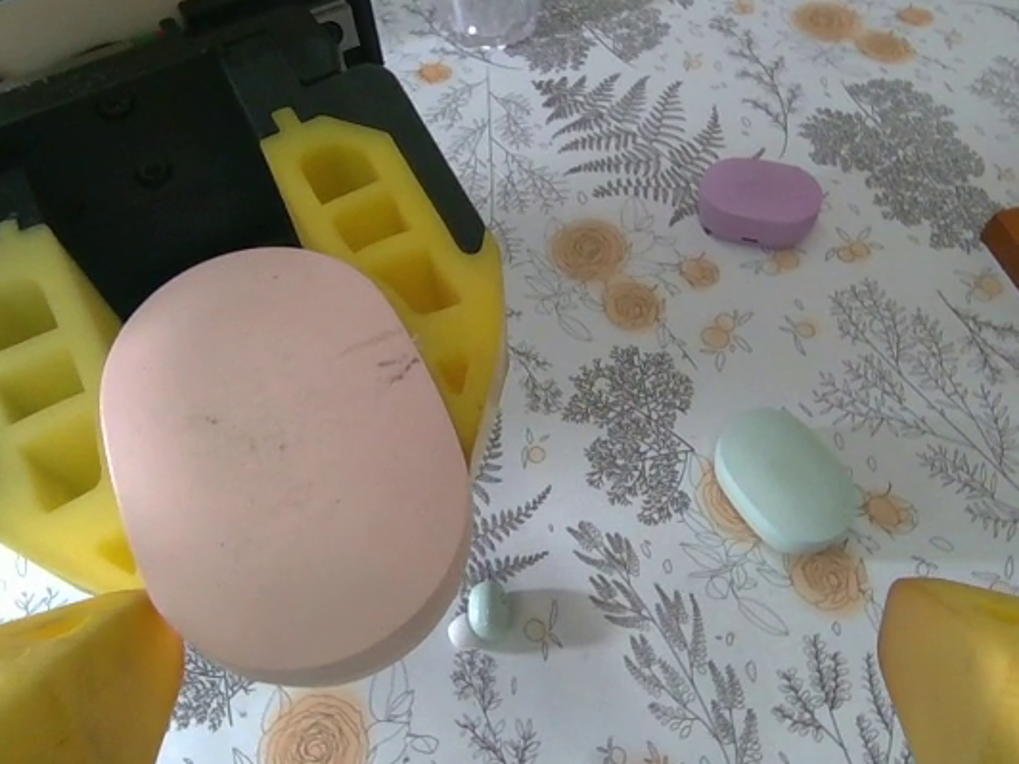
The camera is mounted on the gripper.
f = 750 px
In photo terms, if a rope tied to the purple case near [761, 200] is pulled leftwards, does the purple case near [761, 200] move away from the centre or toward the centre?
toward the centre
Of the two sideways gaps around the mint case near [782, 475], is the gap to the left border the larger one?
yes
